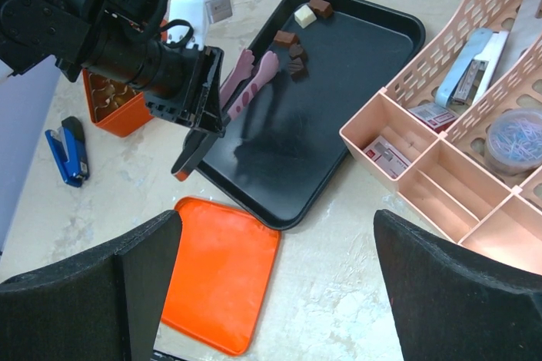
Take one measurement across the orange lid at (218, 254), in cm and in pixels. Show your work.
Real span ~ 18.7 cm
Edge pixels: (195, 338), (232, 208)
Apparent span = sqrt((232 - 195)**2 + (338 - 208)**2) = 135 px
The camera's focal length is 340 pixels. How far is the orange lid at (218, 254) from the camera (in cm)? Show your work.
Distance = focal length * real span / apparent span = 340 * 18.7 / 135 = 47.1 cm
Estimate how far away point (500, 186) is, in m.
0.298
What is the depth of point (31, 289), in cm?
6.2
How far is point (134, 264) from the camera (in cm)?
10.2
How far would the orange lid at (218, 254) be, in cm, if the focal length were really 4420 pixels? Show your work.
Distance = focal length * real span / apparent span = 4420 * 18.7 / 135 = 612.3 cm
